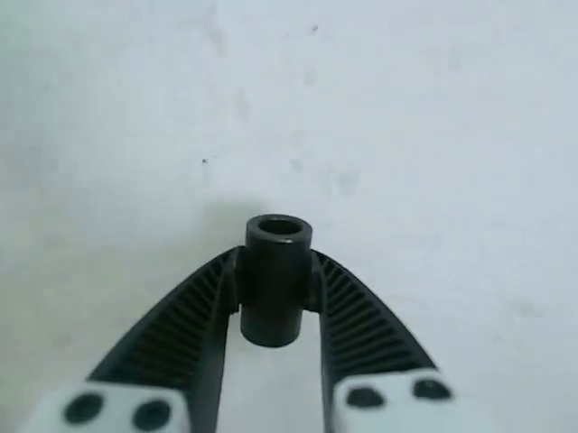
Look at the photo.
What is the longest measurement of the short black cylindrical sleeve?
=> Approx. 4.2 cm
The white table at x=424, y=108 or the short black cylindrical sleeve, which one's closer?
=> The short black cylindrical sleeve
Before I pick it up, is the short black cylindrical sleeve wider than 5 cm? Write 1 for yes and 0 for no.
=> 0
